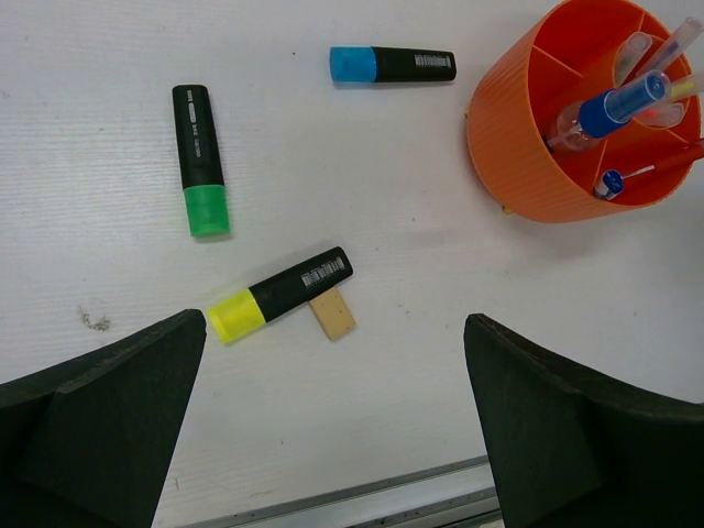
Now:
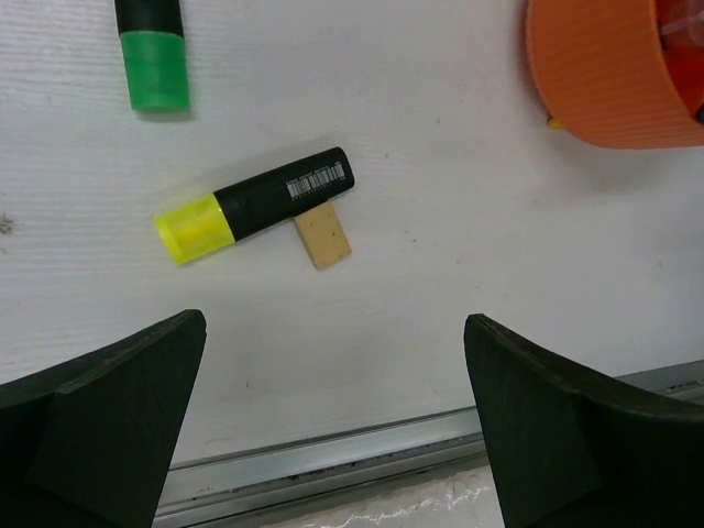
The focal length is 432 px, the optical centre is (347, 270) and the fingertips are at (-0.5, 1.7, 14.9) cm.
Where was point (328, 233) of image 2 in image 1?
[336, 311]
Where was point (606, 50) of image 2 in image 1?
[519, 157]
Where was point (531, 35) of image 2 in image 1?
[472, 151]
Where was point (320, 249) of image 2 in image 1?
[331, 324]
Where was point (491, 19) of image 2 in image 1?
[443, 144]
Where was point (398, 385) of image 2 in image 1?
[412, 439]
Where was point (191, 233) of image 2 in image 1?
[234, 319]
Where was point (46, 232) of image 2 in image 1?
[131, 327]
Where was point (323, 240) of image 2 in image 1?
[333, 317]
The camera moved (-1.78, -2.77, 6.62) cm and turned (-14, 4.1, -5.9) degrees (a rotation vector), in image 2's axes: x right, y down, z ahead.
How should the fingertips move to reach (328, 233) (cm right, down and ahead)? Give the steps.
Match in image 1: (336, 311)
Lens distortion: small
Without the rotation = (336, 311) rotated by (14, -4.1, 5.9) degrees = (306, 202)
Disparity in y = 202 − 233 = -31 px
Pixels from centre = 202 − 270 = -68 px
Depth = (focal length × move down − pixels from centre × move ahead) / disparity = (432 × (-2.77) − (-68) × 6.62) / (-31) = (-1196.64 − (-450.16)) / (-31) = -746.48 / (-31) = 24.1 cm
Right of the camera = (x − centre x) × depth / focal length = (328 − 347) × 24.1 / 432 = -1.1 cm
Down from the camera = (y − centre y) × depth / focal length = (233 − 270) × 24.1 / 432 = -2.1 cm
From the fingertips = (right, down, depth) − fingertips = (-1.1, -2.1, 24.1) − (-0.5, 1.7, 14.9) = (-0.6, -3.8, 9.2) cm
Between the fingers? no
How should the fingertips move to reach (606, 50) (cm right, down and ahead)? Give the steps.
Match in image 1: (519, 157)
Lens distortion: small
Without the rotation = (519, 157) rotated by (14, -4.1, 5.9) degrees = (515, 58)
Disparity in x = 515 − 606 = -91 px
Pixels from centre = 515 − 347 = 168 px
Depth = (focal length × move right − pixels from centre × move ahead) / disparity = (432 × (-1.78) − 168 × 6.62) / (-91) = (-768.96 − 1112.16) / (-91) = -1881.12 / (-91) = 20.7 cm
Right of the camera ≈ 12.6 cm
Down from the camera ≈ -10.8 cm
From the fingertips = (right, down, depth) − fingertips = (12.6, -10.8, 20.7) − (-0.5, 1.7, 14.9) = (13.1, -12.5, 5.8) cm
Between the fingers? no
